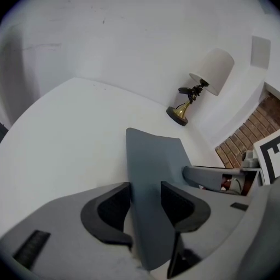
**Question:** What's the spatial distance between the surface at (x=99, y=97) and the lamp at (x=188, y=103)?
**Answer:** Estimated: 38.5 cm.

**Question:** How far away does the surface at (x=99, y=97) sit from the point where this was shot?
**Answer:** 22.9 cm, roughly.

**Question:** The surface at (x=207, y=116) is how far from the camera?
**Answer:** Close to 54.4 cm.

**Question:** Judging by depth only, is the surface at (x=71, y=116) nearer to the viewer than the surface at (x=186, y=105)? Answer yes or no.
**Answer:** Yes

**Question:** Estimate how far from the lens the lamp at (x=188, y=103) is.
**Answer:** I'd say 34.3 cm.

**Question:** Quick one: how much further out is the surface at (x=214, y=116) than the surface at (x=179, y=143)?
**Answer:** 32.3 cm more distance.

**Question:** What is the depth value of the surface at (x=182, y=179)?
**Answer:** Roughly 12.7 cm.

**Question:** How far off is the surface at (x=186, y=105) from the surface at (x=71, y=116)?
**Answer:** Roughly 44.1 cm.

